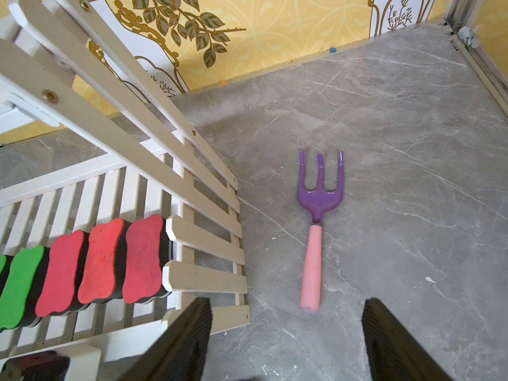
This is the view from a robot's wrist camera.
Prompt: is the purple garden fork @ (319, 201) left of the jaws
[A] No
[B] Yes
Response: [A] No

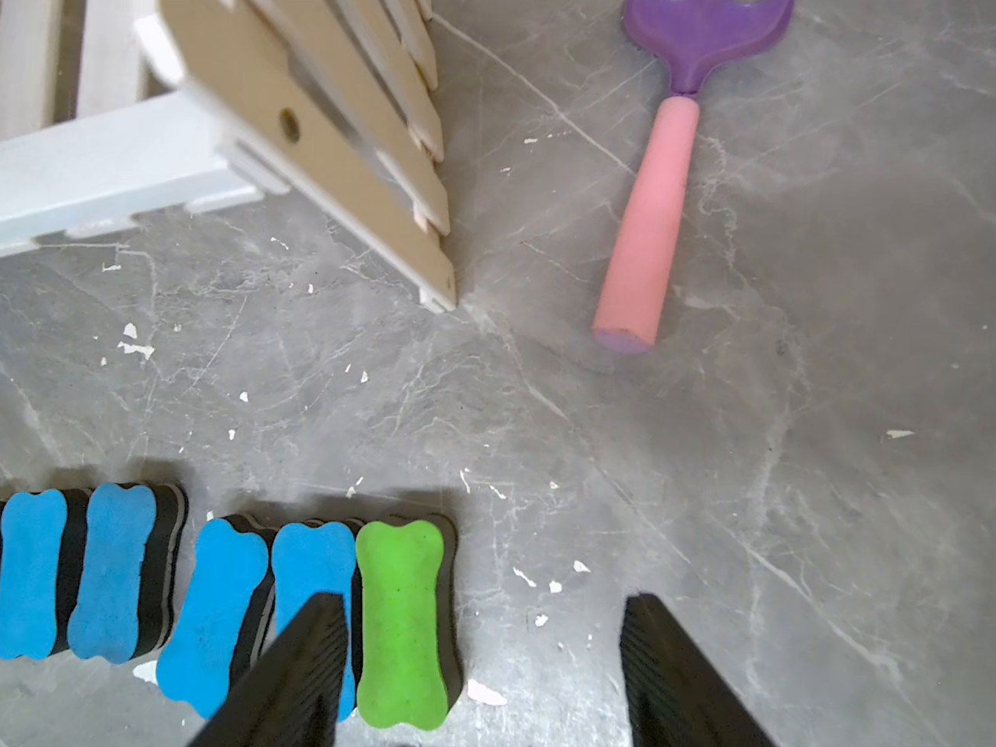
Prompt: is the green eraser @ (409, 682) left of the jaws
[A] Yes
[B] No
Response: [A] Yes

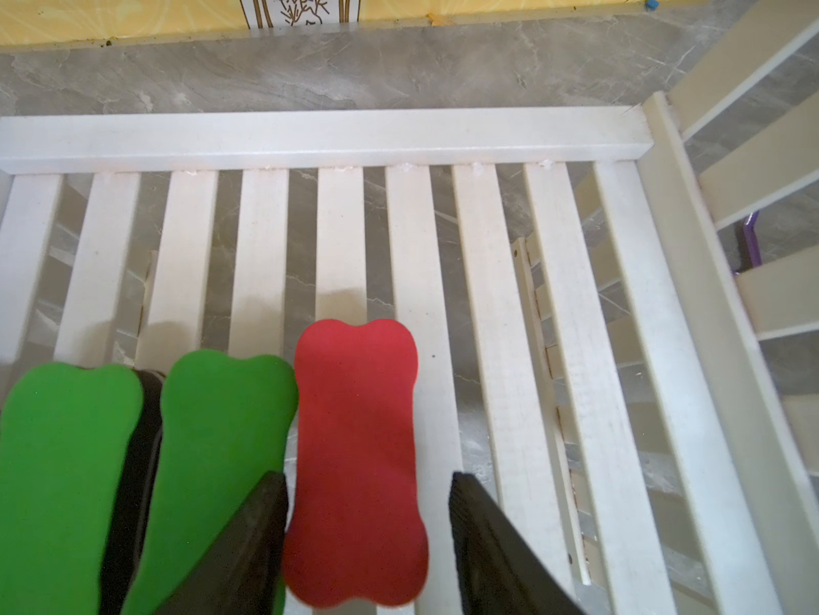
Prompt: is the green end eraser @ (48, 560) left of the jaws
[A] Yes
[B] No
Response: [A] Yes

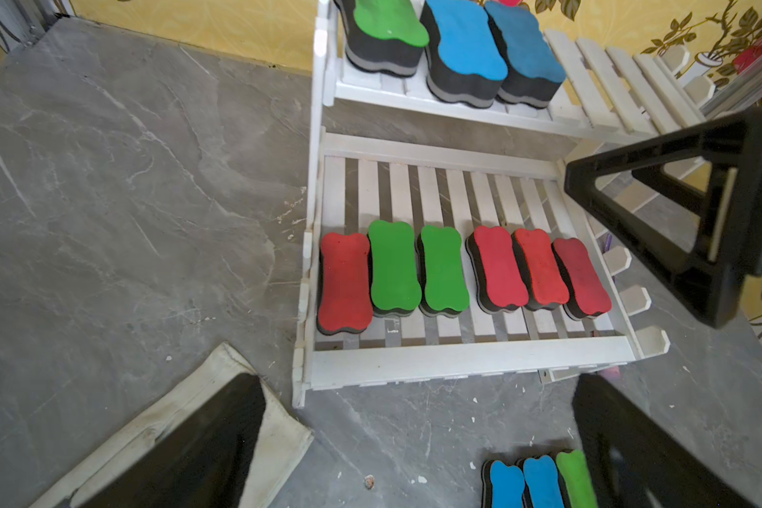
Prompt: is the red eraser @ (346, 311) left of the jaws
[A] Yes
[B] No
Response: [A] Yes

